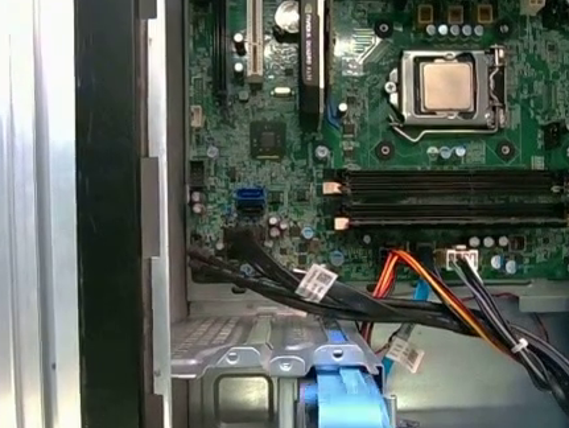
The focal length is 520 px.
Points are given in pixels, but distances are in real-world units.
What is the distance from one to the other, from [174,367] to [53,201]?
0.659 ft

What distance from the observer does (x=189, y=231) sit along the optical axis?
12.47 inches

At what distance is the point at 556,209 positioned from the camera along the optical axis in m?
0.312

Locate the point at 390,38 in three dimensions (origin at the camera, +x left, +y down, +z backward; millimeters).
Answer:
(-66, -108, -328)

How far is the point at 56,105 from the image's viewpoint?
34.2 centimetres

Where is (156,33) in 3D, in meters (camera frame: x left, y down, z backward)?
(0.041, -0.058, -0.173)

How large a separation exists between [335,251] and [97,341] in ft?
0.592

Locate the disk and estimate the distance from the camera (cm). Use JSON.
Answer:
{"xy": [351, 416], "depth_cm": 13.5}

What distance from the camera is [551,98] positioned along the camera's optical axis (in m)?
0.324

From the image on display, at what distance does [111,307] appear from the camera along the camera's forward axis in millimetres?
161

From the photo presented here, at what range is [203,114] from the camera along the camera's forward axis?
0.324m

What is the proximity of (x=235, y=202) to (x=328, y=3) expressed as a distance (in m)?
0.121

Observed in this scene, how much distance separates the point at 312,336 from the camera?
225mm

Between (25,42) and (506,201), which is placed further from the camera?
(25,42)

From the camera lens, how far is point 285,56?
12.79 inches

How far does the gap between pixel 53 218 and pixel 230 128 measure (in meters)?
0.128

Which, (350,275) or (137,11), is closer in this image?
(137,11)

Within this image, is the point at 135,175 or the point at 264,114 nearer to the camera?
the point at 135,175
